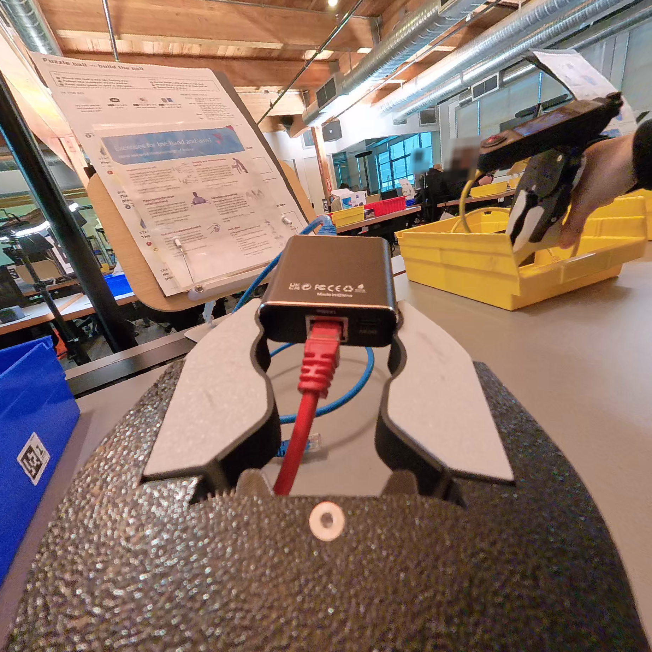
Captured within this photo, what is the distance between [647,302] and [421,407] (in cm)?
42.4

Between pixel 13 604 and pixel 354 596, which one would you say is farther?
pixel 13 604

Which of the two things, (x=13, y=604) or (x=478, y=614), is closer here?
(x=478, y=614)

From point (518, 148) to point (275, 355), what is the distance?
37.4 centimetres

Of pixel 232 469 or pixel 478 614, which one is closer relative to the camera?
pixel 478 614

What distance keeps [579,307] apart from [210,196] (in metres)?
0.556

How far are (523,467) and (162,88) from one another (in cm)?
72.5

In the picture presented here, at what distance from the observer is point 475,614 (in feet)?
0.129

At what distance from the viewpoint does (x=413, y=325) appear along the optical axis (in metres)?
0.106

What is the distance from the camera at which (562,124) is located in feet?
0.927

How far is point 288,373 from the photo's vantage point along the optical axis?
1.141ft

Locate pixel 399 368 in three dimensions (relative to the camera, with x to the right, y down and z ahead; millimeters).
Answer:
(23, 13, 89)

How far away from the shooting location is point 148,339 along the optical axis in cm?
292.7

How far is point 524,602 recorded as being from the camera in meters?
0.040

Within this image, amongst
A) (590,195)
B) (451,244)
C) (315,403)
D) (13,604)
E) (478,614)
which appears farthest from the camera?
(451,244)

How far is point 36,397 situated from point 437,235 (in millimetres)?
532

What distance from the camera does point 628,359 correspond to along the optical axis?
242 millimetres

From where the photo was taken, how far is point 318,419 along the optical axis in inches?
10.20

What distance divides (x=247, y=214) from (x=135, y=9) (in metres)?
4.571

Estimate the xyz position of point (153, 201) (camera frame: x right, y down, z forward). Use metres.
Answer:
(-0.263, -0.190, 0.437)

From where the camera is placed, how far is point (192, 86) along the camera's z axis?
1.785 feet

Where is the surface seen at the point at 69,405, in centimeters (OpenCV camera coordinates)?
(-30.2, 9.4, 33.8)

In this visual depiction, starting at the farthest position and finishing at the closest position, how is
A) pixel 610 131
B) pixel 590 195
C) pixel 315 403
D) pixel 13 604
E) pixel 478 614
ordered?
pixel 610 131 > pixel 590 195 > pixel 13 604 > pixel 315 403 > pixel 478 614
